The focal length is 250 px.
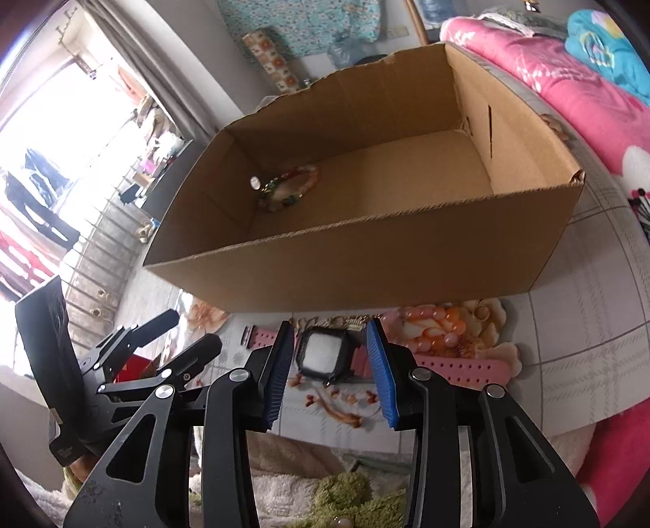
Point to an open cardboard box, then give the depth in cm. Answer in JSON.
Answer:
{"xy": [366, 276], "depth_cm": 13.9}

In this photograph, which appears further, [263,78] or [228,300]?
[263,78]

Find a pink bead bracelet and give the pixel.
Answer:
(439, 321)

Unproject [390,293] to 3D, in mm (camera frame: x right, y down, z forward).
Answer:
(38, 18, 160)

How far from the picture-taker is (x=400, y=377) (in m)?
0.075

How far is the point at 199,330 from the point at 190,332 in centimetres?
2.0

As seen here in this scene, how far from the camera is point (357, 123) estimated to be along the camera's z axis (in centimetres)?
26.2

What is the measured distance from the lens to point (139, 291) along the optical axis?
61.58 inches

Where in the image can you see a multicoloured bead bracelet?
(289, 188)

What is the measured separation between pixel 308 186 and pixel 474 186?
0.191m

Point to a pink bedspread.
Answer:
[569, 94]

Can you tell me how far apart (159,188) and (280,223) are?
138.9 centimetres

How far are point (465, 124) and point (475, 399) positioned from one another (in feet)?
0.936

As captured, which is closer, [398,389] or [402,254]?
[398,389]

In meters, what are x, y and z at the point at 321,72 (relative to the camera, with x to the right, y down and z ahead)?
(-0.087, -1.592, 1.597)

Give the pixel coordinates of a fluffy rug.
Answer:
(325, 496)

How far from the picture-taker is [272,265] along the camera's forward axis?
138mm

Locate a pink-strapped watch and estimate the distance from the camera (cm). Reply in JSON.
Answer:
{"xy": [325, 353], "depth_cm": 18.1}

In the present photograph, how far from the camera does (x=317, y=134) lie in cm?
27.7

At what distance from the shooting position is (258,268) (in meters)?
0.142

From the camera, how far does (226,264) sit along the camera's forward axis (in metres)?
0.140

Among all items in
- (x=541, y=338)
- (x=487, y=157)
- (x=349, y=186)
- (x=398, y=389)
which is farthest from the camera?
(x=349, y=186)

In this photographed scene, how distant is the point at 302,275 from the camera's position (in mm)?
146
